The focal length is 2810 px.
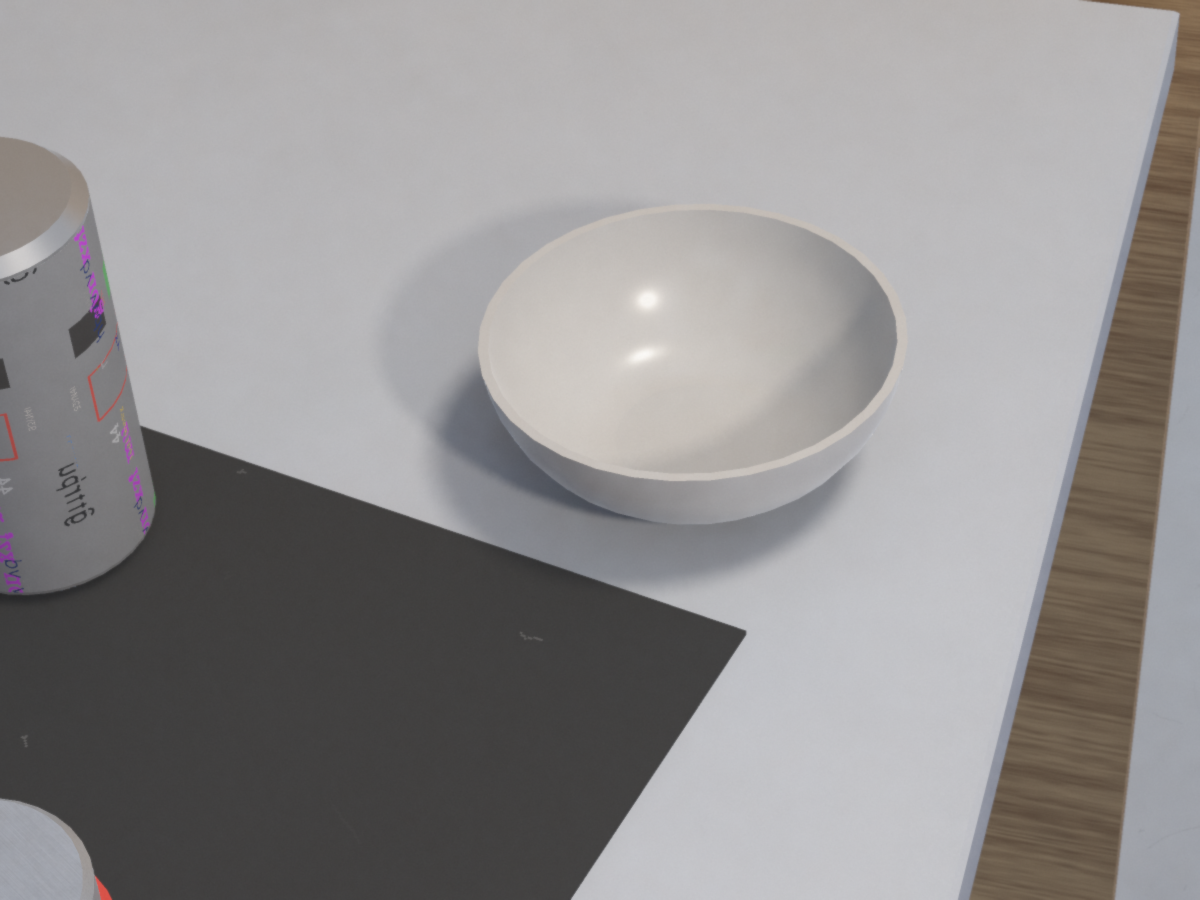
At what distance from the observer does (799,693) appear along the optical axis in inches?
30.55

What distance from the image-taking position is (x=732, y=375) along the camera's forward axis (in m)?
0.869

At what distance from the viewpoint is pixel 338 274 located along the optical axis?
92.4 centimetres

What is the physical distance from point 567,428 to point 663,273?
6.2cm

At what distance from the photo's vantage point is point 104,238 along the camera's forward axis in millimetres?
945

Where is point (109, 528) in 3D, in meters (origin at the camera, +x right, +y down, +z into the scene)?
(-0.141, 0.023, 0.810)

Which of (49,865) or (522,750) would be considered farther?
(522,750)

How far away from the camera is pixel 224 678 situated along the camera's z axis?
0.789 metres

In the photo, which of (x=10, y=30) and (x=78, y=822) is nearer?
(x=78, y=822)

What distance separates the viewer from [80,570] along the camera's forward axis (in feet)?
2.662

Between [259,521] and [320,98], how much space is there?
219mm

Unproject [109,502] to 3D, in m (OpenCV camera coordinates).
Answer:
(-0.141, 0.015, 0.805)

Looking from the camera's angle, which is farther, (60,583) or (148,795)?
(60,583)

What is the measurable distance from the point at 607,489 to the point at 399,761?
0.315ft

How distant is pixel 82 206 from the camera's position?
757 millimetres

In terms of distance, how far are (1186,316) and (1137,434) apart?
0.956 meters

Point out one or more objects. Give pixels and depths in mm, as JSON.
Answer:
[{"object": "bowl", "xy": [693, 360], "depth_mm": 874}]

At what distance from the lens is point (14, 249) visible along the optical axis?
74.0 cm
